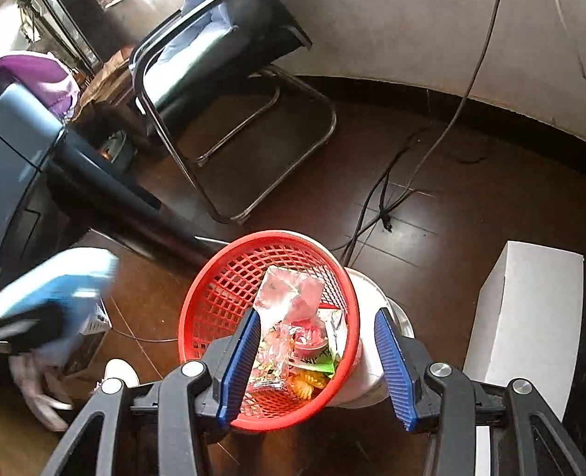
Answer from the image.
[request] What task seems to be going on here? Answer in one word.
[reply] Tidying
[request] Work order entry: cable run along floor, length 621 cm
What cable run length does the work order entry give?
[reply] The work order gives a cable run length of 621 cm.
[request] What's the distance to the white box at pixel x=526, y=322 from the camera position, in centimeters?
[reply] 26.5 centimeters.
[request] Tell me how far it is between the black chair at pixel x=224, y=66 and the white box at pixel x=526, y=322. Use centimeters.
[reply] 76.7 centimeters.
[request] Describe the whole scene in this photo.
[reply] A gripper with two dark blue fingertips is held above a round red plastic container with crumpled wrappers and other items inside. The floor is dark and shiny, with black cables running across it. Metal-framed seating is at the upper left, and a white box-like object stands on the right.
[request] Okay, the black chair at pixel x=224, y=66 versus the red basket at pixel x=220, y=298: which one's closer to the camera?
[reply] The red basket.
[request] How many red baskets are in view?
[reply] There is one red basket.
